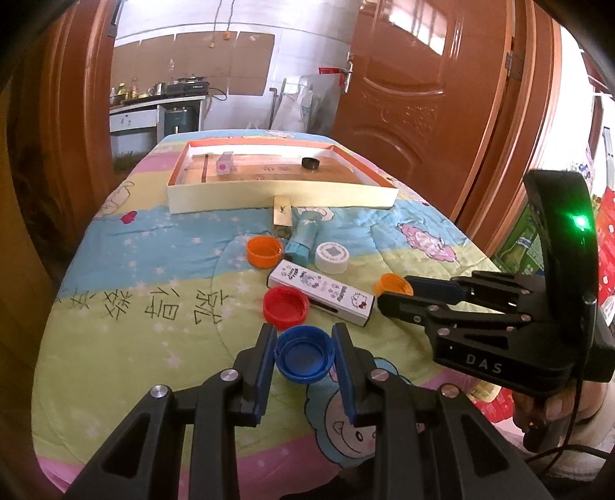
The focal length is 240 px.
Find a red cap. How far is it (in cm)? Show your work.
Position in the image: (285, 306)
Opposite edges: (262, 304), (308, 313)
Size in the image = sqrt((308 - 262)^2 + (313 - 304)^2) = 47 px
Physical size ≈ 3.0 cm
Distance = focal length * physical size / size in the image = 240 * 3.0 / 47 = 15.3 cm
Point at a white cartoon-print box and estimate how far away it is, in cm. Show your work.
Position in the image: (321, 290)
Opposite edges: (272, 272), (370, 313)
Size in the image = sqrt((370 - 272)^2 + (313 - 272)^2) = 106 px
Physical size ≈ 7.6 cm
Distance = focal length * physical size / size in the image = 240 * 7.6 / 106 = 17.2 cm
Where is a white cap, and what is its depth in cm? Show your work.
Position in the image: (331, 257)
Opposite edges: (314, 254), (348, 262)
Size in the image = sqrt((348 - 314)^2 + (262 - 254)^2) = 35 px
Physical size ≈ 2.9 cm
Distance = focal length * physical size / size in the image = 240 * 2.9 / 35 = 19.9 cm
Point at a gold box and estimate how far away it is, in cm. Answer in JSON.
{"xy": [283, 215], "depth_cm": 22.4}
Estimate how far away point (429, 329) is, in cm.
12.4
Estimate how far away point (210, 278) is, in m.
0.169
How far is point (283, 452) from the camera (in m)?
0.092
